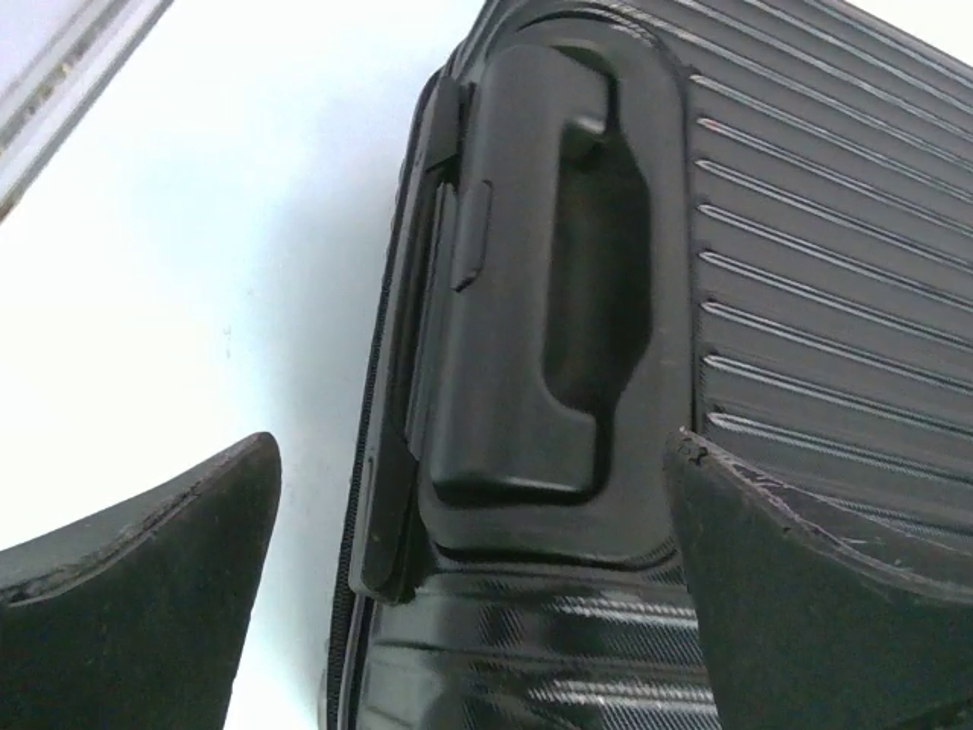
(1) how far sideways is the luggage at (754, 236) from the tool tip
I need it in centimetres. No need to be exact.
Solution: right by 10
(2) What distance is the luggage at (754, 236) from the camera at, in centimetres? No need to be exact. Just the number.
Solution: 24
